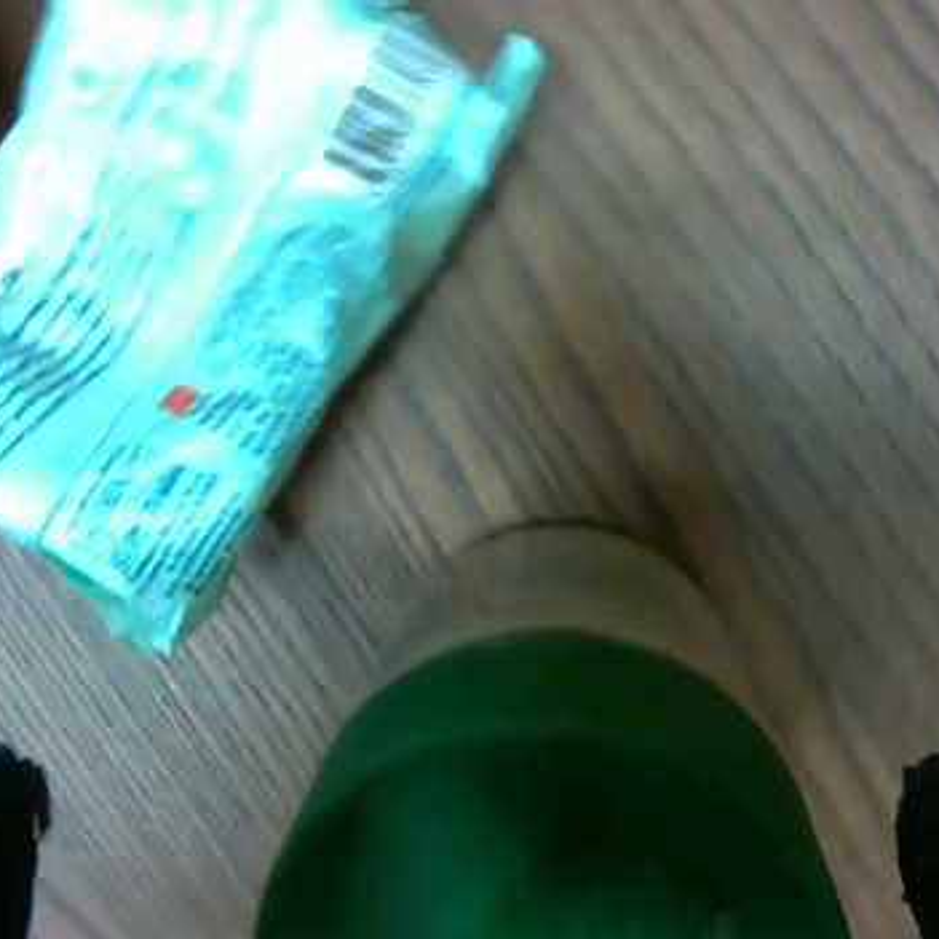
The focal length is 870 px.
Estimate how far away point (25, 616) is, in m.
0.184
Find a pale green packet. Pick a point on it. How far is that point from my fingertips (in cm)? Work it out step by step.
Where the fingertips would meet: pixel (485, 796), depth ≈ 9.5 cm
Pale green packet: pixel (242, 169), depth ≈ 14.4 cm
Ahead = object depth − fingertip depth = 14.4 − 9.5 = 4.9 cm
Right of the fingertips ≈ -4.1 cm
Down from the fingertips ≈ -8.6 cm
Distance = √(ahead² + right² + down²) = √(4.9² + (-4.1)² + (-8.6)²) = 10.7 cm
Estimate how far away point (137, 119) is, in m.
0.143
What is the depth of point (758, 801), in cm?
8.6
